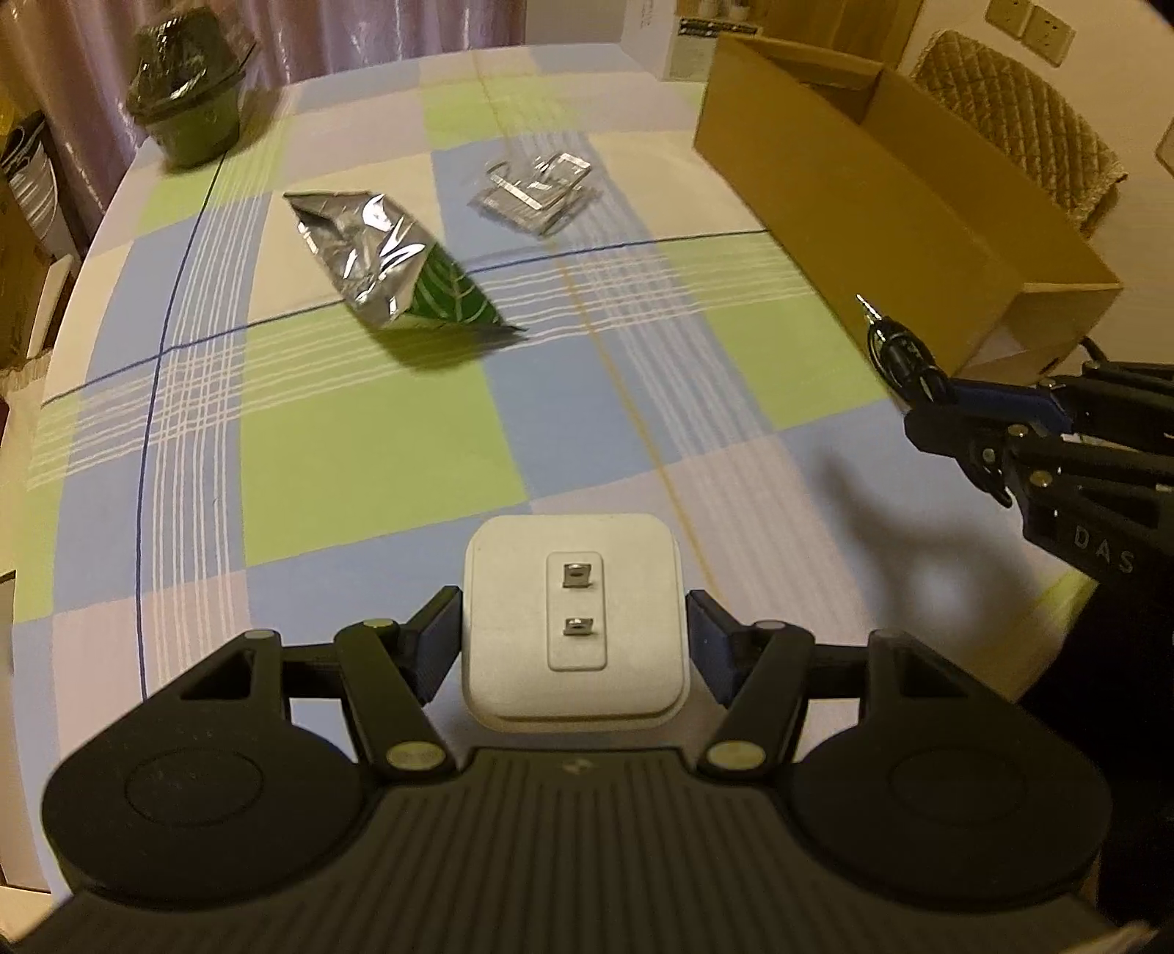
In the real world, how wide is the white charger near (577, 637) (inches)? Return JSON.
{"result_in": 2.2}
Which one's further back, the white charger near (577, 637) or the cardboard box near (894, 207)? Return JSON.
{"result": "cardboard box"}
